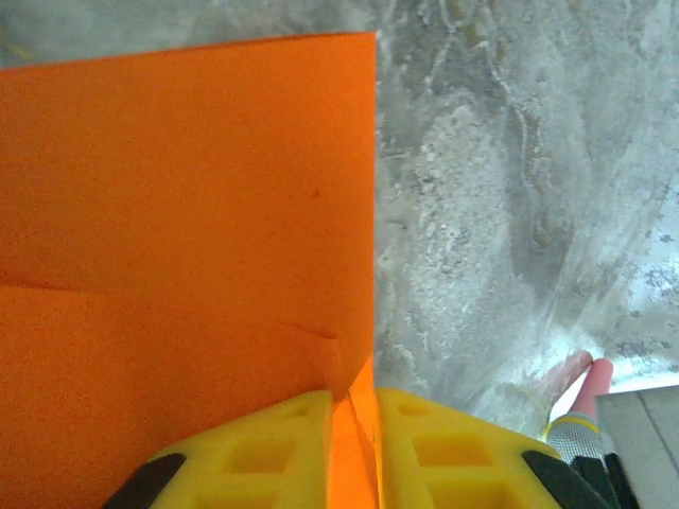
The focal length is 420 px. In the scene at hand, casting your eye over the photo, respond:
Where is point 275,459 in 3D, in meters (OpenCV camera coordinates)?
(-0.012, 0.034, 0.070)

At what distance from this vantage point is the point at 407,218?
9.6 centimetres

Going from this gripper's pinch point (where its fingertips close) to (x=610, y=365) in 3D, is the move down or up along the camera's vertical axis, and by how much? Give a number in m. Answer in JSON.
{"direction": "down", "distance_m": 0.093}

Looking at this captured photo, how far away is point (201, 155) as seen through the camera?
0.179 feet

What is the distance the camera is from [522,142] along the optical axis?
0.13m

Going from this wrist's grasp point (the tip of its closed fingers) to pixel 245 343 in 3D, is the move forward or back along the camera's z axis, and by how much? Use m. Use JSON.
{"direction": "back", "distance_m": 0.024}

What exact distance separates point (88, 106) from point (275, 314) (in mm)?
41

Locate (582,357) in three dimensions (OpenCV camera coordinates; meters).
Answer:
(0.239, 0.103, 0.414)

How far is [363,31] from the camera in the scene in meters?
0.07

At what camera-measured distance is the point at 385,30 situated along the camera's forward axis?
0.07 meters

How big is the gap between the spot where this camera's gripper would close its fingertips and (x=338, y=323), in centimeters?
2.3

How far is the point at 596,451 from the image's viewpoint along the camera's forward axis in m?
0.34

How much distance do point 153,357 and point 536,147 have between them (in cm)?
13.2

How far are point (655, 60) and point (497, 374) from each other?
0.637 ft

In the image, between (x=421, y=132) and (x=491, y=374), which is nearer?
(x=421, y=132)

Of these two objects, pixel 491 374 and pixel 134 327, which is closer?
pixel 134 327

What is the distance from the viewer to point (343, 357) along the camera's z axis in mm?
87

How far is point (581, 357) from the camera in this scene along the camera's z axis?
16.02 inches

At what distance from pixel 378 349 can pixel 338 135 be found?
2.27 inches

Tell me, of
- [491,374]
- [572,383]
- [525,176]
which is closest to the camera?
[525,176]

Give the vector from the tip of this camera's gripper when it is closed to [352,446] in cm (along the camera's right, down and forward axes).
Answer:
(0.1, 1.1, 0.6)

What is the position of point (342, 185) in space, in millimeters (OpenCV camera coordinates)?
(0, -12, 73)

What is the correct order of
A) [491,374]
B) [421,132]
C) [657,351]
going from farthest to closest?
[657,351] → [491,374] → [421,132]

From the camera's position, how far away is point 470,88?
9.8 cm

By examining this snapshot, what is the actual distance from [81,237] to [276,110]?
0.03 m

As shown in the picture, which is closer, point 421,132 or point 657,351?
point 421,132

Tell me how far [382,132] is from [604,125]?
0.17m
